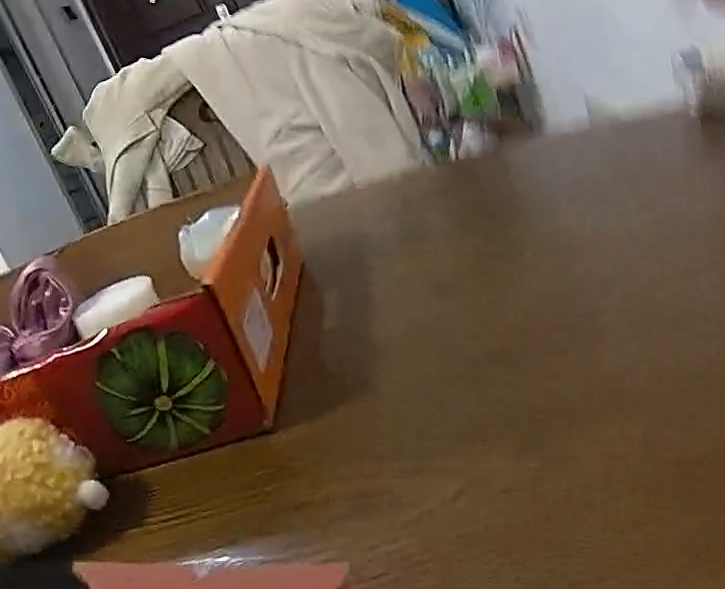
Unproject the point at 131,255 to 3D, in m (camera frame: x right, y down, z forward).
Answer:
(-0.163, -0.031, 0.516)

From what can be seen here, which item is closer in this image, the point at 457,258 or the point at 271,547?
the point at 271,547

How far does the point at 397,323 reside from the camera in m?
0.38

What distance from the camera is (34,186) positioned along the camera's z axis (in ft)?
10.66

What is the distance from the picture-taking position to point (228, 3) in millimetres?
4507

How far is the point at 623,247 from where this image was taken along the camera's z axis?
382 millimetres

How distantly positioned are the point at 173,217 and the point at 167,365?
22.8cm

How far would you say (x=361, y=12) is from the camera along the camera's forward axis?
107.4 centimetres

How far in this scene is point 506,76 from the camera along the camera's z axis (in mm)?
1938

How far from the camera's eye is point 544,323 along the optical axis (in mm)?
334

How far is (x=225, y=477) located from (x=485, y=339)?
13.1 centimetres

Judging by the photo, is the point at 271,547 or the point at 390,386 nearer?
the point at 271,547

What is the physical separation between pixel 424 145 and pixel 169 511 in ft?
3.04

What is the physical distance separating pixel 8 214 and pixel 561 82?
233.1 centimetres

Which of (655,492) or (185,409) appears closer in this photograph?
(655,492)

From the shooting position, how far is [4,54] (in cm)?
340.6

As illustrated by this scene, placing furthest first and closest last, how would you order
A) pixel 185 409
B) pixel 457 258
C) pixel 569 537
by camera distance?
pixel 457 258
pixel 185 409
pixel 569 537

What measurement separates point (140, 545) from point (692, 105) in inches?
21.68

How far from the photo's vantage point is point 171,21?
4.53 metres

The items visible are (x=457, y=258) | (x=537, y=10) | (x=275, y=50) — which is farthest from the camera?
(x=537, y=10)

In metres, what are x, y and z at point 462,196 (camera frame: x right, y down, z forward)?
(0.073, -0.072, 0.537)

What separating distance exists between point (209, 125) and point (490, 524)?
1.04 meters

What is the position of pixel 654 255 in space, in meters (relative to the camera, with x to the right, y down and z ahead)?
(0.149, -0.026, 0.361)
